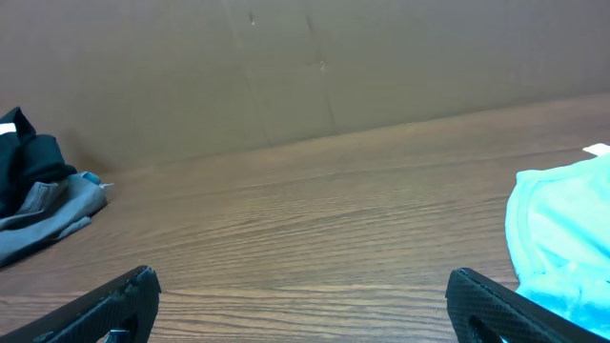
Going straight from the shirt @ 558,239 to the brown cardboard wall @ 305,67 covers 455 millimeters.
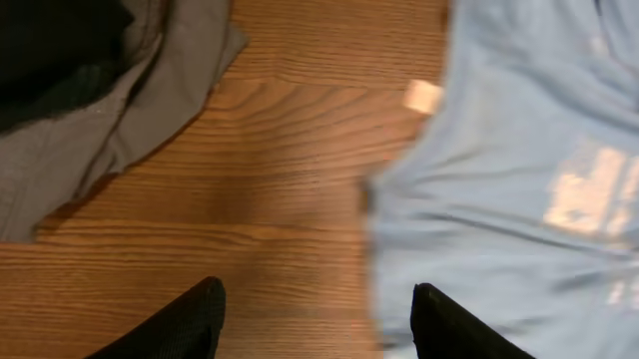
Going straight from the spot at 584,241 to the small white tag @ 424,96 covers 203 millimeters.
